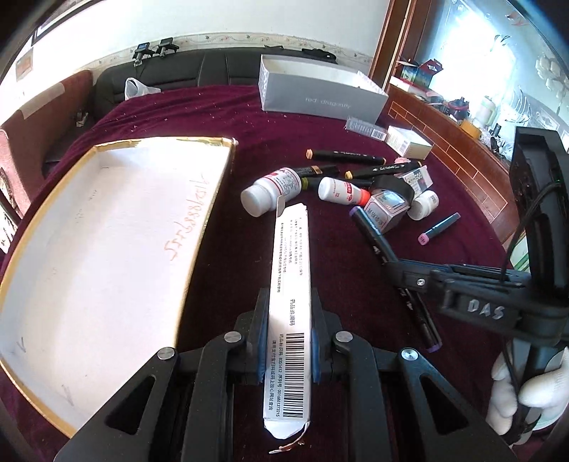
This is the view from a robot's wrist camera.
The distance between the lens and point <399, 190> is 21.6 centimeters.
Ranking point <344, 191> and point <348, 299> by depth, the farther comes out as point <344, 191>.
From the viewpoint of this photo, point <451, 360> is 14.4 centimeters away.
